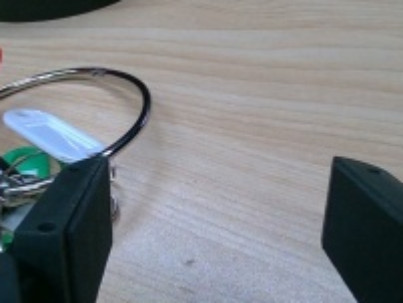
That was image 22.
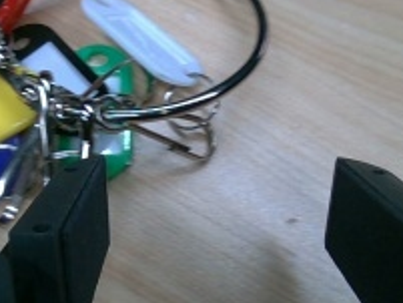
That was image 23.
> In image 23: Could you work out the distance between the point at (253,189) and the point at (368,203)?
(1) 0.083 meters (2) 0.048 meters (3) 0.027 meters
(2)
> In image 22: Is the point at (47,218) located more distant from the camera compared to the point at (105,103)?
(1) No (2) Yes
(1)
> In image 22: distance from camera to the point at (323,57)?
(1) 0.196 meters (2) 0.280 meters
(1)
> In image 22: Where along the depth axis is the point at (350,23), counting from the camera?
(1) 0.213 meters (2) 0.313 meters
(1)
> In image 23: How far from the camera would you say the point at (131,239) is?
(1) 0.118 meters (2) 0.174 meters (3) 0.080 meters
(1)
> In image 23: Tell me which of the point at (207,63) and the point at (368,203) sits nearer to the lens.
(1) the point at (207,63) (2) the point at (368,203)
(2)
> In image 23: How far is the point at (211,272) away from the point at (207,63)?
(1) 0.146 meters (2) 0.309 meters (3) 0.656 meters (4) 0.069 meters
(4)
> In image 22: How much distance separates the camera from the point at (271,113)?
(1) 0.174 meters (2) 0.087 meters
(1)
